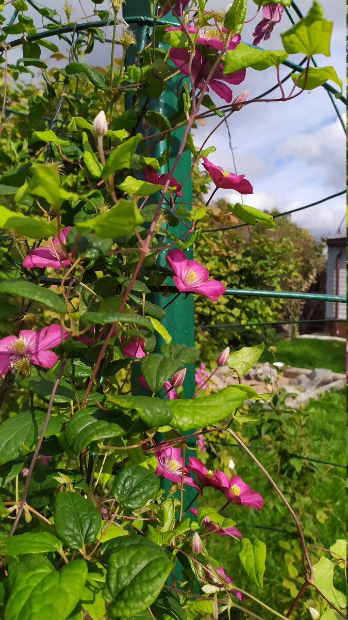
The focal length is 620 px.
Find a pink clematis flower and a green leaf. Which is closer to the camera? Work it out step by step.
Pink clematis flower: pixel (204, 72), depth ≈ 76.7 cm
Green leaf: pixel (209, 407), depth ≈ 59.9 cm
Compare the depths: 59.9 < 76.7
Closer: green leaf
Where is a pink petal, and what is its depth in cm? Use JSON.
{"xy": [44, 337], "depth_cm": 71.6}
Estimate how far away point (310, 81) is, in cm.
63.5
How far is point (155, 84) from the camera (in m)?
0.790
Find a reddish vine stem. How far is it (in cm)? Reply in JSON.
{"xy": [36, 450], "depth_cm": 57.1}
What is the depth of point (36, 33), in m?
0.946
